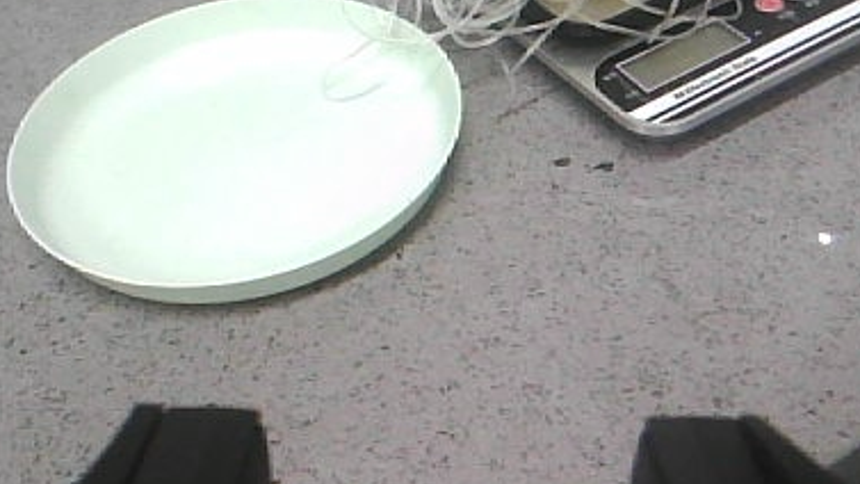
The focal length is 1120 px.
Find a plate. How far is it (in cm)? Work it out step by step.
Location: (238, 140)
Edge pixels: (7, 196), (464, 105)
Span in pixels = √((464 − 7)² + (196 − 105)²) = 466 px
Actual span ≈ 17.9 cm
Distance = focal length × actual span / span in pixels = 1120 × 17.9 / 466 = 43.0 cm
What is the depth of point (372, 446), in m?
0.358
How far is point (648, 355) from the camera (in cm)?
37.6
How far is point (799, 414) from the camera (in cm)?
35.3
